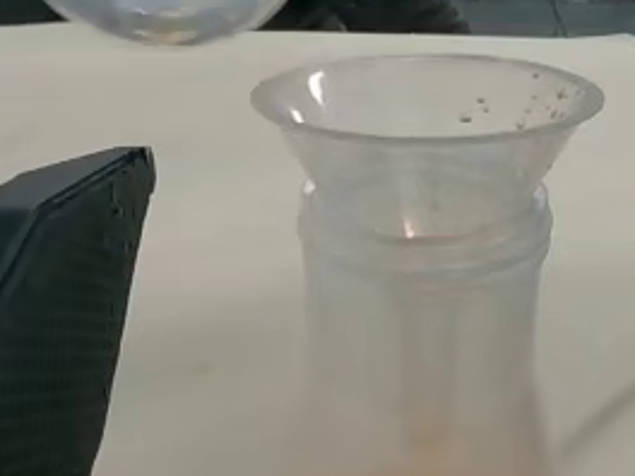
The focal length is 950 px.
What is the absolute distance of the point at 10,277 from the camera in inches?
2.75

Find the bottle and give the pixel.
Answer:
(419, 366)

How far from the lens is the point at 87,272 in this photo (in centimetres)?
8.3

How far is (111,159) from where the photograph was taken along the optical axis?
97 millimetres

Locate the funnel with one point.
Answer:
(429, 102)

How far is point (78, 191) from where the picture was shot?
0.085 meters

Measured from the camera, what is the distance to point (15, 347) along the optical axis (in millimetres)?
70
